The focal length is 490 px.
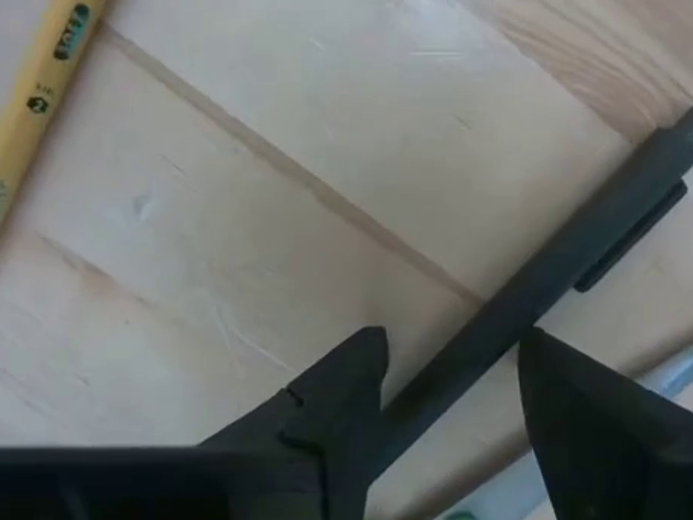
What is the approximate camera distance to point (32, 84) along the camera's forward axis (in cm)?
10.0

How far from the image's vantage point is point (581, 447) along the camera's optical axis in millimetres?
72

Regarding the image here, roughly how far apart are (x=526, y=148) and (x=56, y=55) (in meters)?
0.092

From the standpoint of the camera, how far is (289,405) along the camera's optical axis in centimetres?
7.1

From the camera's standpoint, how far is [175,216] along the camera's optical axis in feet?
0.357

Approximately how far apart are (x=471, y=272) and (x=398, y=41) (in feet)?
0.162

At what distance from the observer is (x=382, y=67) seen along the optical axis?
0.318 ft

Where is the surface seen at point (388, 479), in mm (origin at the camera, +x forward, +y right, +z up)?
(122, 11, -55)

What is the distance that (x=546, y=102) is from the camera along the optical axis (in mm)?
95

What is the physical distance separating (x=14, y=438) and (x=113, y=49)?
9.5cm

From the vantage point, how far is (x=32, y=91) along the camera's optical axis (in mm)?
100

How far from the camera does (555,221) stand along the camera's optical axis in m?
0.101

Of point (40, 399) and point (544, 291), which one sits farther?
point (40, 399)

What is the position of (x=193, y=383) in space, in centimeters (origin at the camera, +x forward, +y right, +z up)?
(11.9, -3.5, -2.9)

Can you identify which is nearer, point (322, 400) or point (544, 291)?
point (322, 400)

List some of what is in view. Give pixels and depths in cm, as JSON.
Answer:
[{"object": "black pen", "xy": [566, 266], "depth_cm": 9.9}]

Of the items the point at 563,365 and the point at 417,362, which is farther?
the point at 417,362

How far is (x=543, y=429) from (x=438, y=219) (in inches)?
1.81
